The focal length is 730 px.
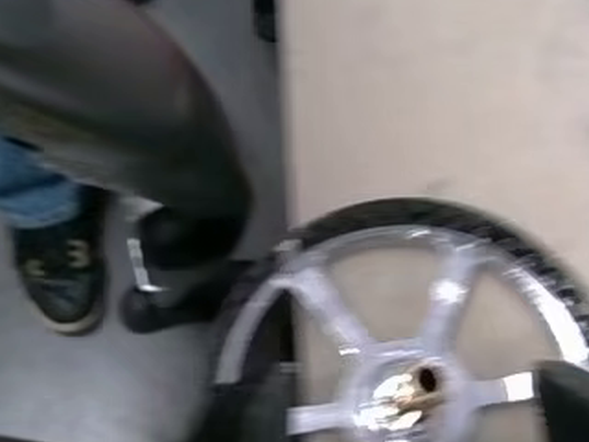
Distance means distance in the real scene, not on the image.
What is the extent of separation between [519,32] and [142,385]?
773mm

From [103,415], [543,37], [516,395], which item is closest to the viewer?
[516,395]

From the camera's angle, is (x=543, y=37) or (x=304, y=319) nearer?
(x=304, y=319)

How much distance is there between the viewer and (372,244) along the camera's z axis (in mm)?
169

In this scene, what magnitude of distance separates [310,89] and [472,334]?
0.075 meters

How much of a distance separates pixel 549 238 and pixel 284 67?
0.080 metres

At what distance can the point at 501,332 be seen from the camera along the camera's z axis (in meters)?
0.163

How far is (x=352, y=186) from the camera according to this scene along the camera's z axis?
0.178m

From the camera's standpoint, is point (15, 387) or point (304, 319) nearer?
point (304, 319)

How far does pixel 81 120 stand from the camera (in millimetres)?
418

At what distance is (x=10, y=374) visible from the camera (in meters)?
0.882

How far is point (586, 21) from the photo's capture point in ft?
0.670

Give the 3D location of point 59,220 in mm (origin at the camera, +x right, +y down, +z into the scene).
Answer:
(-278, 1, 877)

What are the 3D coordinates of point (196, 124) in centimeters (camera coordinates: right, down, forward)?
(-6.9, -6.6, 52.3)

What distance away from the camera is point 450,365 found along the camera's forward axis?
159 millimetres

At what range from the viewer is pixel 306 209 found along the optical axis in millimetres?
175

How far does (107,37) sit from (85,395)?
58.5 cm

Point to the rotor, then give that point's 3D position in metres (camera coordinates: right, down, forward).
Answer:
[394,402], at (0.022, 0.040, 0.156)
